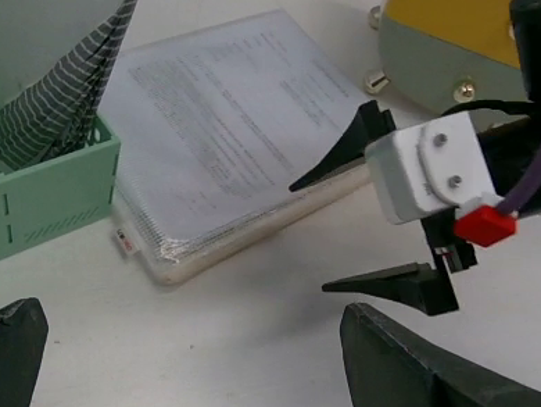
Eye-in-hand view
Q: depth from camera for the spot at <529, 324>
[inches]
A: About 19.9 inches
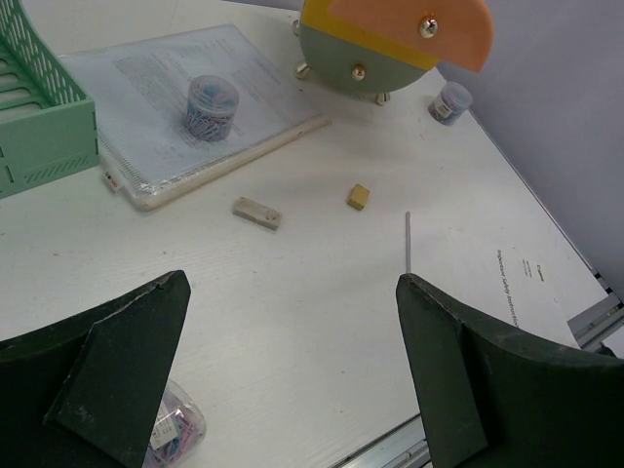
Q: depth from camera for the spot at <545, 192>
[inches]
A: About 29.7 inches
